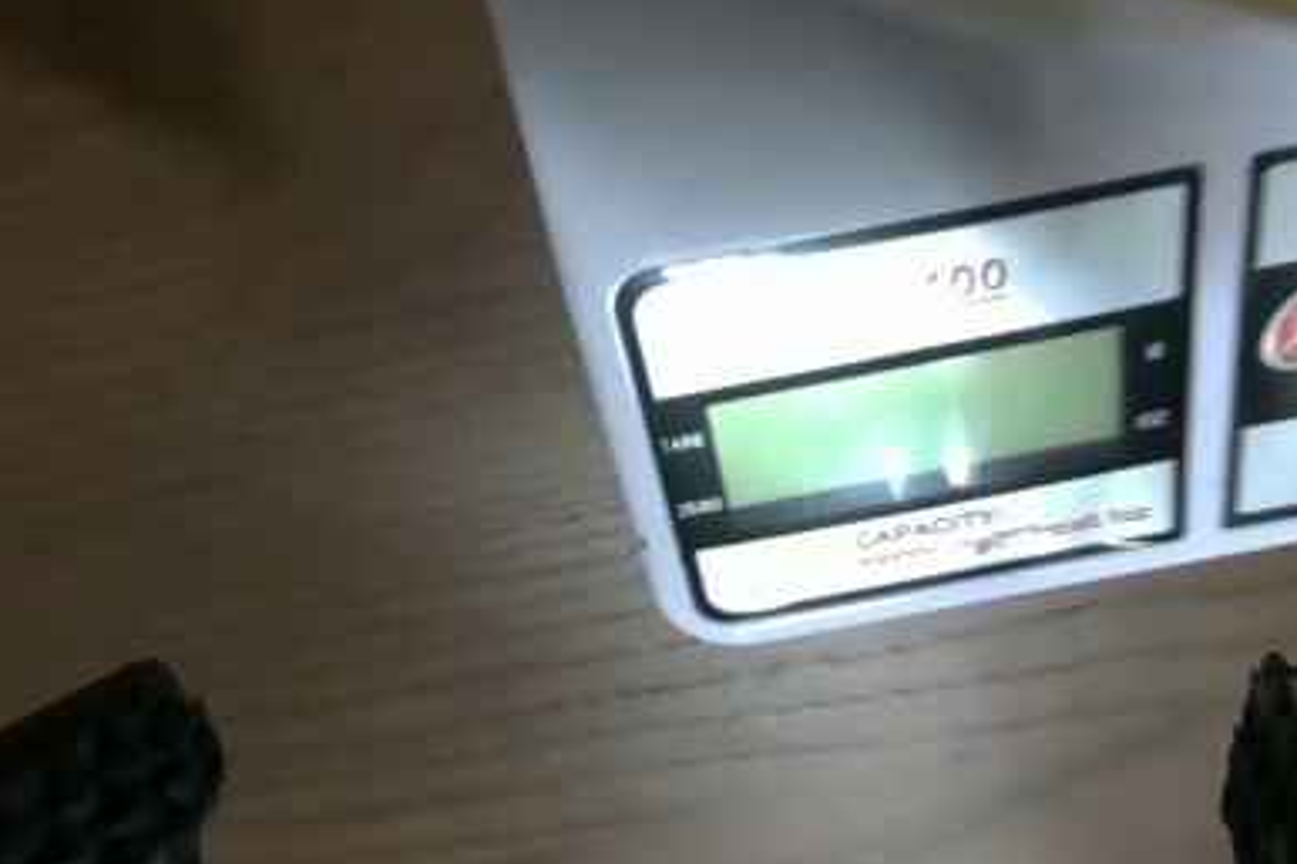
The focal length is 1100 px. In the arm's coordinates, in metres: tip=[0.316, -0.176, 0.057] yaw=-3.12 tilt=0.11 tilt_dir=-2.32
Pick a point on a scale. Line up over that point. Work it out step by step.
Scale: pixel (1100, 273)
Spot straight below the gripper: (692, 481)
Offset right in the image ≈ 0.048 m
Offset up in the image ≈ 0.028 m
Image right, in the arm's axes = (cos(yaw), sin(yaw)) = (cos(-3.12), sin(-3.12)) = (-1.000, -0.022)
Image up, in the arm's axes = (-sin(yaw), cos(yaw)) = (0.022, -1.000)
Move = offset right * image right + offset up * image up = 0.048 * (-1.000, -0.022) + 0.028 * (0.022, -1.000) = (-0.047, -0.029) m
Target = tip + move = (0.316, -0.176) + (-0.047, -0.029) = (0.269, -0.205) m
Distance to move = sqrt((-0.047)^2 + (-0.029)^2) = 0.055 m
Lined up before the move (within 0.02 m)? 0.055 >= 0.02, so no
